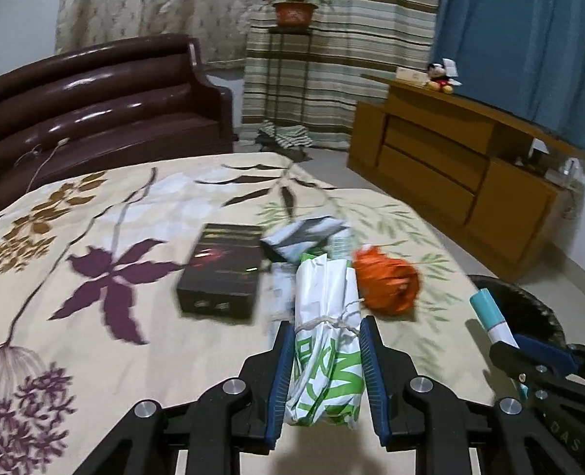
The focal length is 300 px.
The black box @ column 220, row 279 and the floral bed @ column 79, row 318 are 0.124 metres apart.
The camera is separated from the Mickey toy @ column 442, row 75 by 1.311 metres.
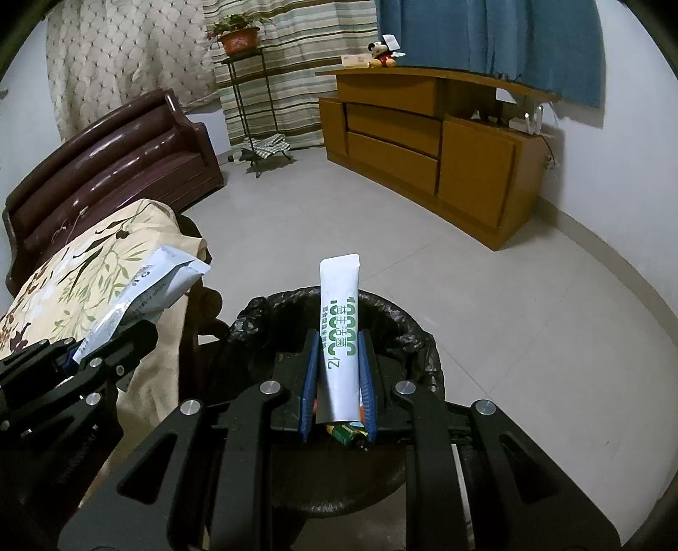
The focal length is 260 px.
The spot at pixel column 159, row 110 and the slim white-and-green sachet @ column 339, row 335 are 2.430 metres apart.
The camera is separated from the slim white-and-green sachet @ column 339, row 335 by 0.116 metres.
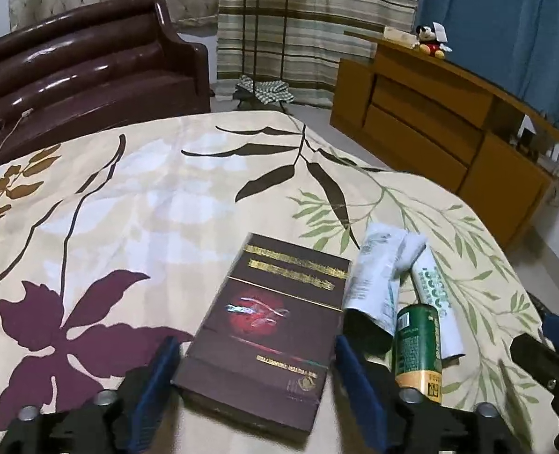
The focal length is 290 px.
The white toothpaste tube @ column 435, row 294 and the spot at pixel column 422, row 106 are 1.340 metres apart.
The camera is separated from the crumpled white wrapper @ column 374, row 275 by 0.127 metres.
